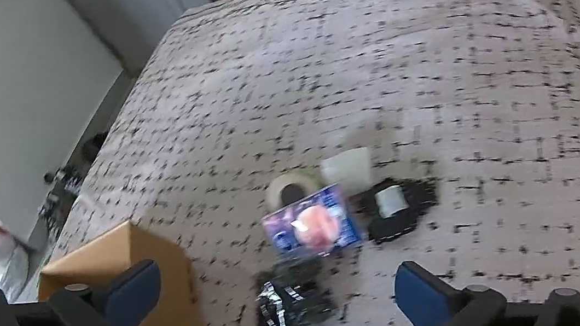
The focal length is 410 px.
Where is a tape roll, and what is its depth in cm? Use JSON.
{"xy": [290, 187], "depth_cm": 37.3}
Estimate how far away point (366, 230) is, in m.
0.332
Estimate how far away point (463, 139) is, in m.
0.344
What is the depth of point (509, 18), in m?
0.403
